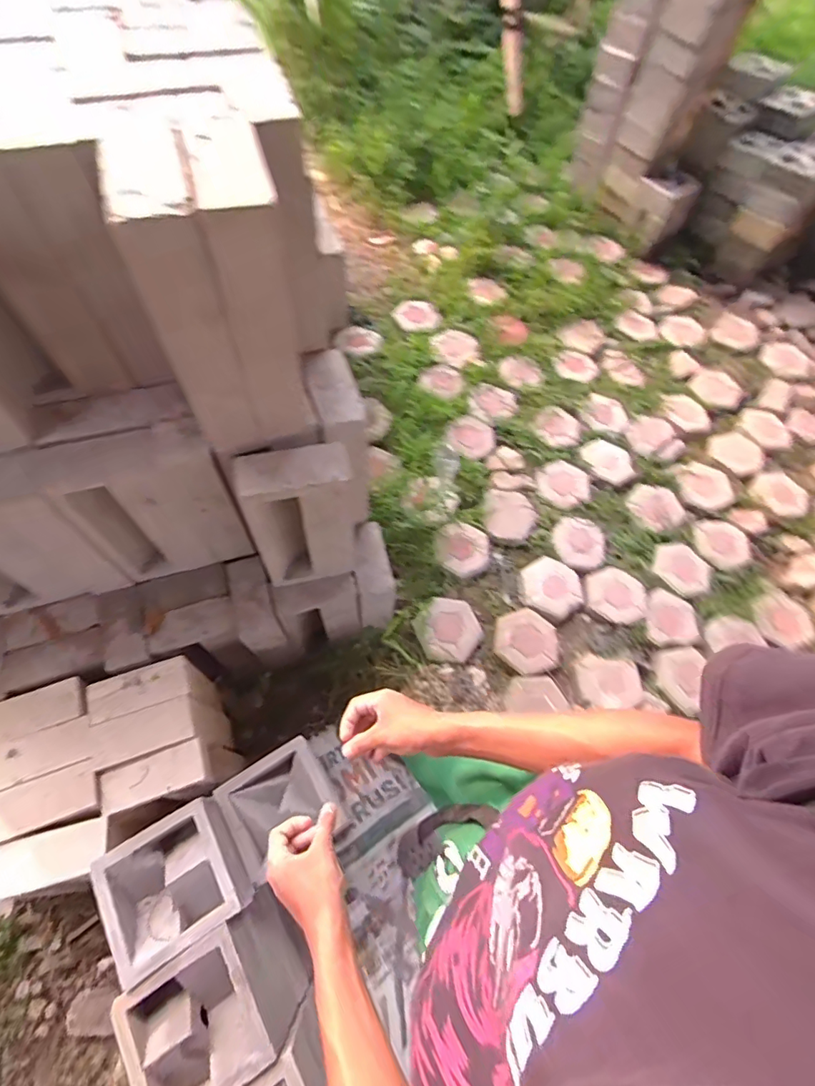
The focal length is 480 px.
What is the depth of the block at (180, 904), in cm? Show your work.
Opposite edges: (104, 934), (237, 852)
Physical size ≈ 28.4 cm
Size in pixels = √((237 - 104)² + (934 - 852)²) = 156 px
Distance = focal length × physical size / size in pixels = 480 × 28.4 / 156 = 87.4 cm
